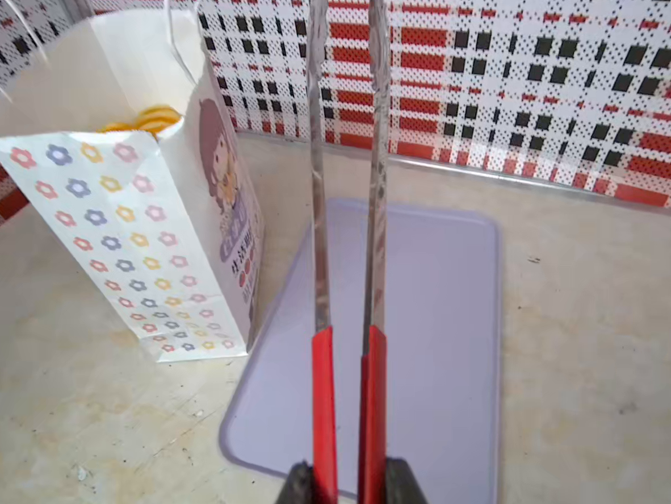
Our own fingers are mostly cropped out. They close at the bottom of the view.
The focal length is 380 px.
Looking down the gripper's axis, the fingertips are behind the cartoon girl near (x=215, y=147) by 26.2 centimetres.
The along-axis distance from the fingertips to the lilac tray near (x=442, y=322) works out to 31.4 centimetres.
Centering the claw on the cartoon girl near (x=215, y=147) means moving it 10.6 centimetres to the left and 3.5 centimetres up.
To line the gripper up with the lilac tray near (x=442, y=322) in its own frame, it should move 11.3 centimetres to the right and 16.0 centimetres down.
